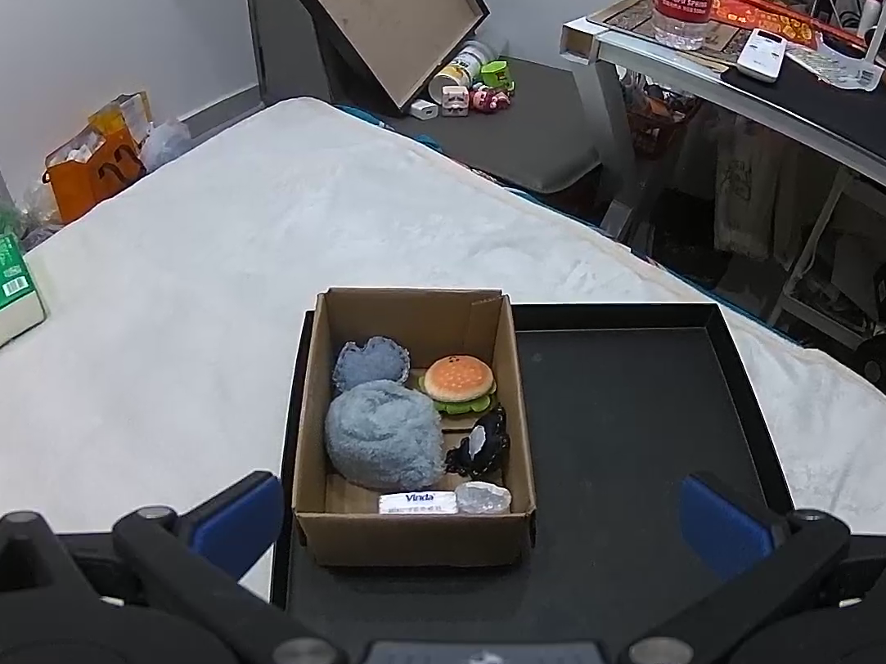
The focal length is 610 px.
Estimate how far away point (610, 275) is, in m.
0.639
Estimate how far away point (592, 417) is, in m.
0.522
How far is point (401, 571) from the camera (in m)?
0.418
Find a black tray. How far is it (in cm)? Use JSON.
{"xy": [638, 397], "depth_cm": 53.7}
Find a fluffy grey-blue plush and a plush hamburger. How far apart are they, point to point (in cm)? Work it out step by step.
Fluffy grey-blue plush: pixel (384, 429), depth ≈ 41.2 cm
Plush hamburger: pixel (460, 381), depth ≈ 48.9 cm
Offset in the image plane ≈ 5.7 cm
Depth offset = 48.9 - 41.2 = 7.7 cm
Straight-line distance = √(offset in the image plane² + depth offset²) = √(5.7² + 7.7²) = 9.6 cm
